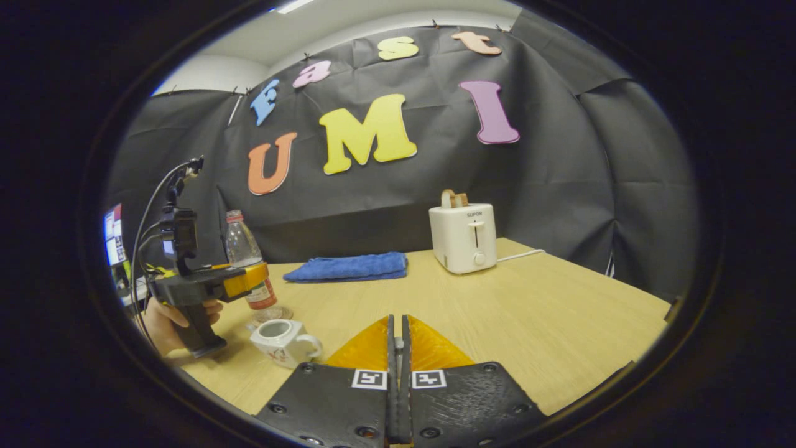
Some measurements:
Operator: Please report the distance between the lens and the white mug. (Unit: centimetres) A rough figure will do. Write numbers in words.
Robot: Fourteen centimetres
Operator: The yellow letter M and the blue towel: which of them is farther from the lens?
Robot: The yellow letter M
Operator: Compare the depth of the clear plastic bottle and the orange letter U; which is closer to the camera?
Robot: The clear plastic bottle
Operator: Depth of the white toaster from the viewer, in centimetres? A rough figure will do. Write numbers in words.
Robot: Forty centimetres
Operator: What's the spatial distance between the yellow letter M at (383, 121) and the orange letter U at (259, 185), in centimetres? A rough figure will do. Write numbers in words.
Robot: Sixty-six centimetres
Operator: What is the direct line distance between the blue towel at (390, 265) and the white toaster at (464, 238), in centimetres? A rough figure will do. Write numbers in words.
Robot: Nineteen centimetres
